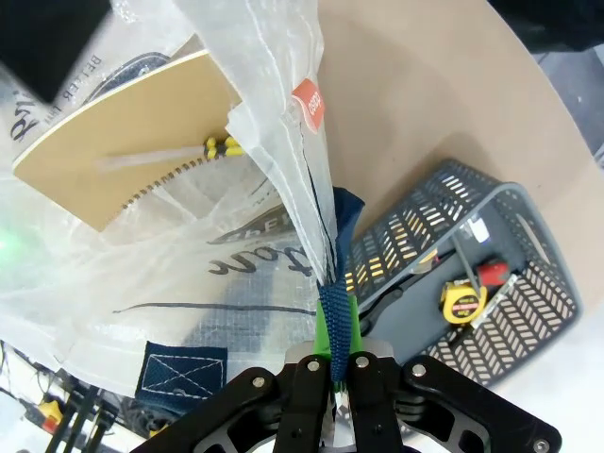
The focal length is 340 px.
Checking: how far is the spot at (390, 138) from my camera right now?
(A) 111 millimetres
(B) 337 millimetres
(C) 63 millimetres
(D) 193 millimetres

(B)

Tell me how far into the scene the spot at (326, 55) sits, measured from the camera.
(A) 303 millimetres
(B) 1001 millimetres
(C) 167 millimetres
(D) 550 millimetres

(A)

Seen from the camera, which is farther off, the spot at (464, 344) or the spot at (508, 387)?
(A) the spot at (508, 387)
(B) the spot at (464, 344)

(A)

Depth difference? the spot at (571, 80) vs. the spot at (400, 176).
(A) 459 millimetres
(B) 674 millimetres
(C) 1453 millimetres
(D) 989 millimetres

(B)

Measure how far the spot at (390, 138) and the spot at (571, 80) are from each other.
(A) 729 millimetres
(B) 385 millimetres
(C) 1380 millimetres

(C)

